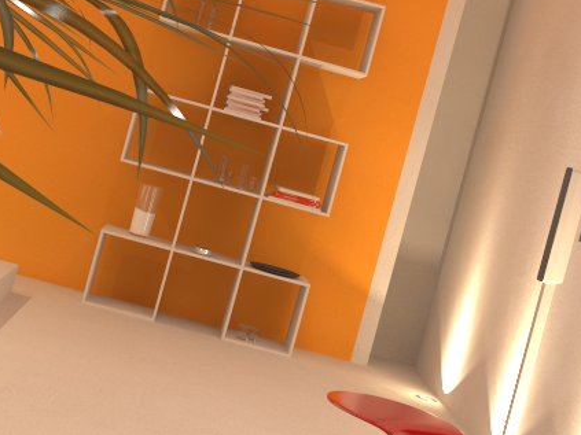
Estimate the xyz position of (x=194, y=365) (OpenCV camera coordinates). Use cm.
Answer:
(-45, 70, 580)

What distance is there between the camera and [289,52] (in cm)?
662

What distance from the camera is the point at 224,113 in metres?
6.68

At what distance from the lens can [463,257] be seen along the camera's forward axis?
23.0 ft

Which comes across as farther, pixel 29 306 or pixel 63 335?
pixel 29 306

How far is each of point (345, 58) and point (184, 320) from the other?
5.82ft

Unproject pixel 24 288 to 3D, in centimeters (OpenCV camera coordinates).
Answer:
(-144, 38, 659)

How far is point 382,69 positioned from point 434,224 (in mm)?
1143

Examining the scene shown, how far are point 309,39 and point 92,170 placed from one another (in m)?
1.47

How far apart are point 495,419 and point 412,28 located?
248 centimetres

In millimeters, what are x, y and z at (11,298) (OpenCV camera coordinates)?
(-1416, 409, 6215)

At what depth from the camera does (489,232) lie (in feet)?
21.5

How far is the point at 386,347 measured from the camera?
25.2 ft

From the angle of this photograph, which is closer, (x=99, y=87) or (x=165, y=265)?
(x=99, y=87)

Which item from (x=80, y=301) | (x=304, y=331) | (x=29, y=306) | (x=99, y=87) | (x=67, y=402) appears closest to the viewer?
(x=99, y=87)

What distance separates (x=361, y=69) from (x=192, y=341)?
70.6 inches

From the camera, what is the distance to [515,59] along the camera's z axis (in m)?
6.97

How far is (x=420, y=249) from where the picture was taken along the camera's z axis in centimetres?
767

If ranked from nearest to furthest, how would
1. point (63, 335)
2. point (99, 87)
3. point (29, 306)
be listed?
point (99, 87)
point (63, 335)
point (29, 306)

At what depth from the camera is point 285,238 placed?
7.10 metres

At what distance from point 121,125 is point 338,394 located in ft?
12.2

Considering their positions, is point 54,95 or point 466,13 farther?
point 466,13

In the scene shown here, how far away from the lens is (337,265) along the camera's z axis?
7130 mm
